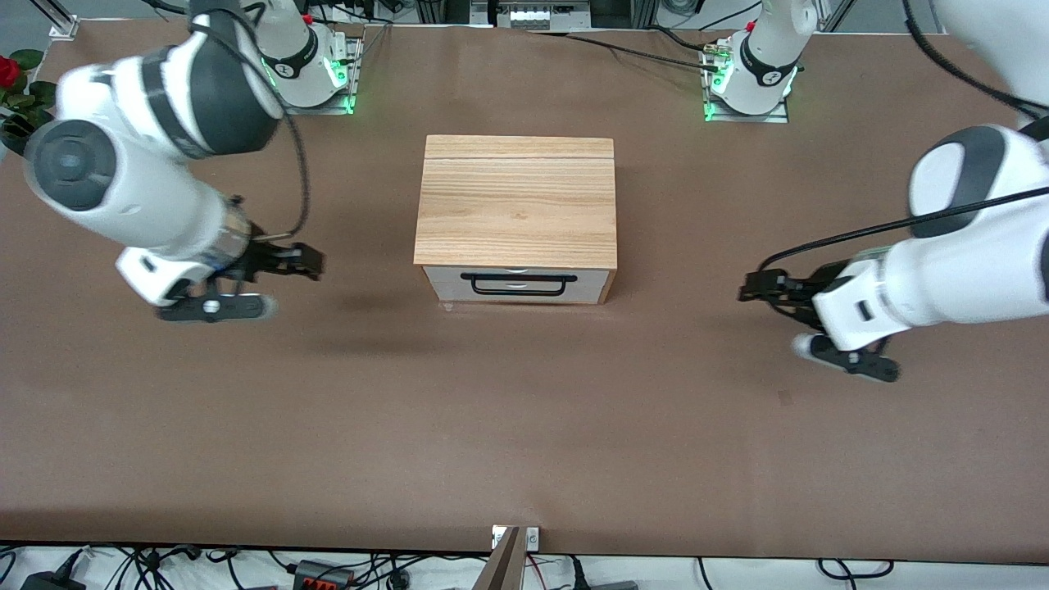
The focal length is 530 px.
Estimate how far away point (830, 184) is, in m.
1.192
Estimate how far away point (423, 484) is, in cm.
99.7
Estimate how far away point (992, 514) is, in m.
0.978
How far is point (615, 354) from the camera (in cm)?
107.7
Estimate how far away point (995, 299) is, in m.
0.441
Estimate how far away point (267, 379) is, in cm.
106.0
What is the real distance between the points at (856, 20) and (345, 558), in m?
2.822
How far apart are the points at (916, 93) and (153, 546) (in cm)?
189.7
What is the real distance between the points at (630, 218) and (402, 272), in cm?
50.8
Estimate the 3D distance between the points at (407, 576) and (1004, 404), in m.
1.179
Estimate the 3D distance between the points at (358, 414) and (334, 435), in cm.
5.8
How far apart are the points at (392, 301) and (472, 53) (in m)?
0.647
